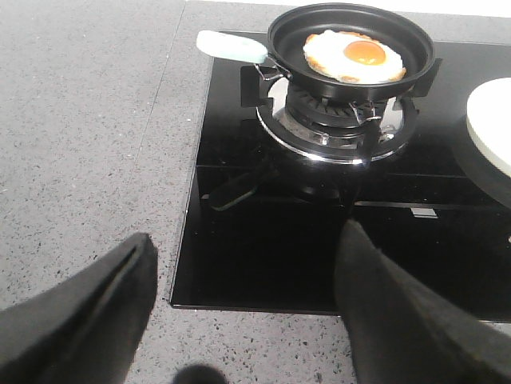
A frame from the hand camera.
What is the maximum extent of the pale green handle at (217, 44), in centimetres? Roughly 6.2 centimetres
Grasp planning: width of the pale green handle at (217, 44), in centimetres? Roughly 2.1 centimetres
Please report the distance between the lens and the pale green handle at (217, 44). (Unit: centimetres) Roughly 32.6 centimetres
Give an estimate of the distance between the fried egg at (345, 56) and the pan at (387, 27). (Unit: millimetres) Roughly 80 millimetres
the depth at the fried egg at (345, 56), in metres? Roughly 0.395 metres
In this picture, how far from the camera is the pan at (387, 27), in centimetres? Roughly 43.4 centimetres
